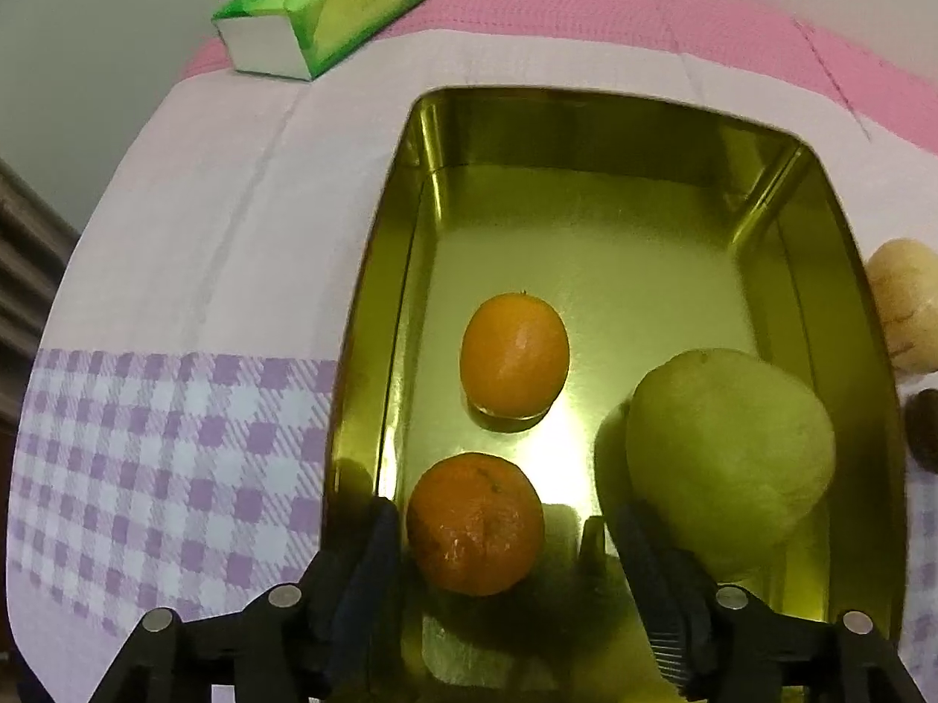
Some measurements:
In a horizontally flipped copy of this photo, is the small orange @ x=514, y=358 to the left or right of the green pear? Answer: Right
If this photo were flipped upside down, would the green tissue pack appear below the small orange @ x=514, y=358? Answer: Yes
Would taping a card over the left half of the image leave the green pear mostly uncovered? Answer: Yes
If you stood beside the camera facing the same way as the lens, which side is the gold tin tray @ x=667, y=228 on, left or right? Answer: Right
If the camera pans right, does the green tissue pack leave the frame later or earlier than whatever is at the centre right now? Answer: Earlier
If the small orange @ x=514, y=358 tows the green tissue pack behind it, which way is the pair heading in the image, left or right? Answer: Right
